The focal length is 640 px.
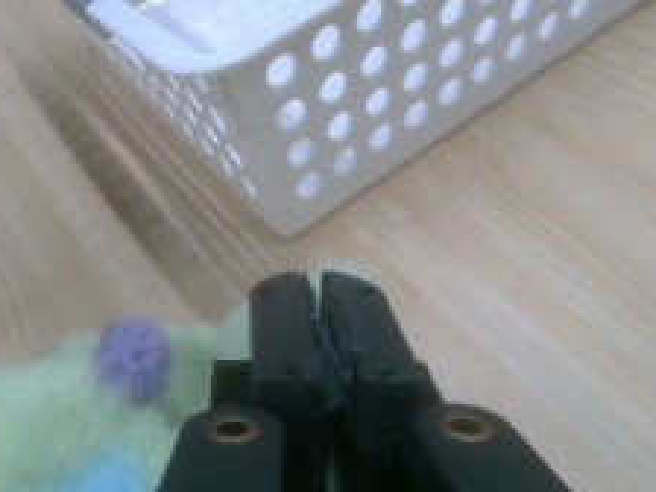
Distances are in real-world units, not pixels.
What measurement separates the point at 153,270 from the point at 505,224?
12.3cm

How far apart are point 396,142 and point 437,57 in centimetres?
3.0

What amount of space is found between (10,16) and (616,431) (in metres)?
0.378

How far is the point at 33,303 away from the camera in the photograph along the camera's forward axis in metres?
0.230

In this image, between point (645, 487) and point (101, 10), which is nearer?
point (645, 487)

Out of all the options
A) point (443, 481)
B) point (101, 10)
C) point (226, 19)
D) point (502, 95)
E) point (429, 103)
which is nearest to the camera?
point (443, 481)

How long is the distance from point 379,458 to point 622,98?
207 millimetres

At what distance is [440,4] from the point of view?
19.4 cm

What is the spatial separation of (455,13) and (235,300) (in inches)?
4.46

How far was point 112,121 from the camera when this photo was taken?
28.7 centimetres

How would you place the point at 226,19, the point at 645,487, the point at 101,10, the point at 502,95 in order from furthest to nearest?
the point at 226,19
the point at 502,95
the point at 101,10
the point at 645,487

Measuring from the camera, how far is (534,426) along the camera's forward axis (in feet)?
0.574

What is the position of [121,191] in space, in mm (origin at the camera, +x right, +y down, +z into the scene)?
(-86, -23, 258)

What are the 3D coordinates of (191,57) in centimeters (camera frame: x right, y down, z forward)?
(-3.5, -4.8, 16.1)

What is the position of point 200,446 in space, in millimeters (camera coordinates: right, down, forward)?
(-13, 21, 65)

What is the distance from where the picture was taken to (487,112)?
0.249 metres

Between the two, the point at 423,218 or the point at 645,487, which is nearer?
the point at 645,487

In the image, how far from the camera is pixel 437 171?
0.236 metres

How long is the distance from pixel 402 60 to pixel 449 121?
0.146 ft

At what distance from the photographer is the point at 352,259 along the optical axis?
0.219 metres

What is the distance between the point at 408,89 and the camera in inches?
8.29

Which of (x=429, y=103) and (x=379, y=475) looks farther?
(x=429, y=103)

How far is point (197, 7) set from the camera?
1.085 feet
